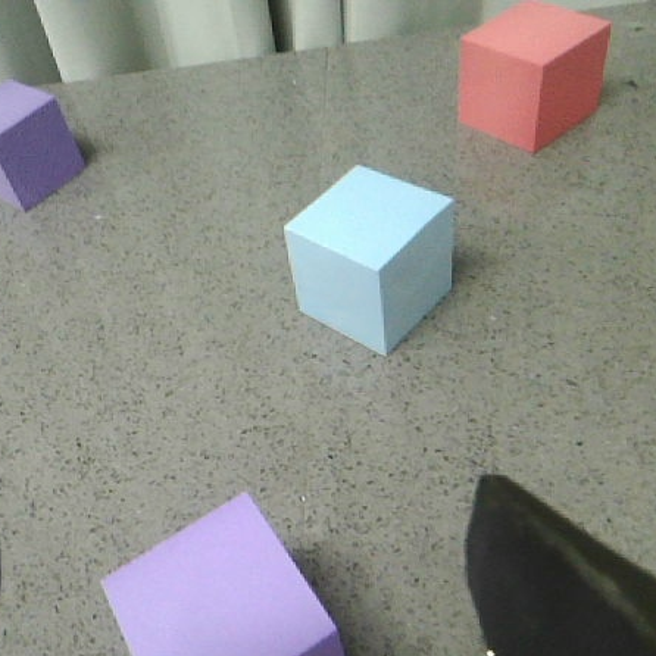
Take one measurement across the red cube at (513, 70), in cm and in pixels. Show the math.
Actual size ~ 9.2 cm
Opposite edges: (460, 56), (601, 94)
Size in pixels = sqrt((601 - 460)**2 + (94 - 56)**2) = 146 px
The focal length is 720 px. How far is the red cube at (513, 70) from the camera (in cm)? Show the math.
Depth = focal length * actual size / size in pixels = 720 * 9.2 / 146 = 45.4 cm
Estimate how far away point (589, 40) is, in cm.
42.6
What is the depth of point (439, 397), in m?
0.351
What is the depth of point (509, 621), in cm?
10.3
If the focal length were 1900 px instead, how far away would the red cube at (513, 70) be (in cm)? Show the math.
Depth = focal length * actual size / size in pixels = 1900 * 9.2 / 146 = 119.7 cm
